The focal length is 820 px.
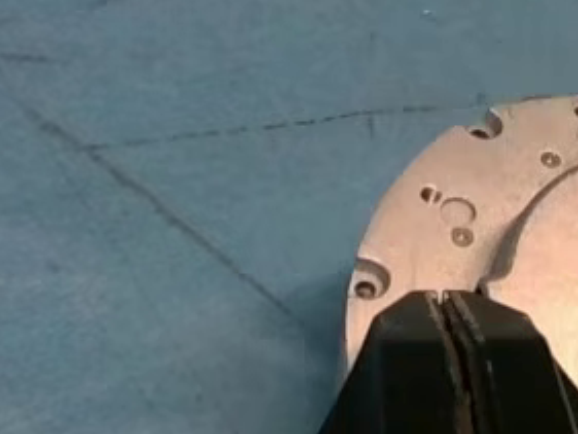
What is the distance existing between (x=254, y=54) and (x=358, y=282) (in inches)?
3.35

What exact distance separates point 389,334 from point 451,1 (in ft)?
0.521

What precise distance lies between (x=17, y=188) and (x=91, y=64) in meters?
0.036

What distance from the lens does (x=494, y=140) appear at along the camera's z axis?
0.431ft

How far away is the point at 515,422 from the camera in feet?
0.223

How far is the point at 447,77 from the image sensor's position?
198 millimetres

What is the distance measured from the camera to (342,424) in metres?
0.075

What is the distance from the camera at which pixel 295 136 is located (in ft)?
0.566

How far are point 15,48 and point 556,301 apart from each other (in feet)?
0.393

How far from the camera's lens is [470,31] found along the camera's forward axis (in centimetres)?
21.2

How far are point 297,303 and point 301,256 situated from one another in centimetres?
1.1

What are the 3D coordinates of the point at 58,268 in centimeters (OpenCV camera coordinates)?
(-3.8, 0.9, 14.1)

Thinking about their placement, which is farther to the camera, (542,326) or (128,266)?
(128,266)

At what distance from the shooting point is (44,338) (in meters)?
0.132

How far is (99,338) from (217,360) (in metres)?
0.019

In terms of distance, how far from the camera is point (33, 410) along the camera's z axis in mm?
124

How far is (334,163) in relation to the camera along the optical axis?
0.559ft

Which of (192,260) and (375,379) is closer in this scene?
(375,379)

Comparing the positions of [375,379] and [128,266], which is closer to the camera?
[375,379]

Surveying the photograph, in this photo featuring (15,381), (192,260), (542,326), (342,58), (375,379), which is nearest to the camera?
(375,379)

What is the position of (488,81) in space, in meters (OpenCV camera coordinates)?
(0.050, -0.034, 0.201)

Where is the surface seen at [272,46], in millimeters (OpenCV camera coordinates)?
(-3, -39, 189)

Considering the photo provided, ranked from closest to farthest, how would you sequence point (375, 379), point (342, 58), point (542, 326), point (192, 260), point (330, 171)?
1. point (375, 379)
2. point (542, 326)
3. point (192, 260)
4. point (330, 171)
5. point (342, 58)
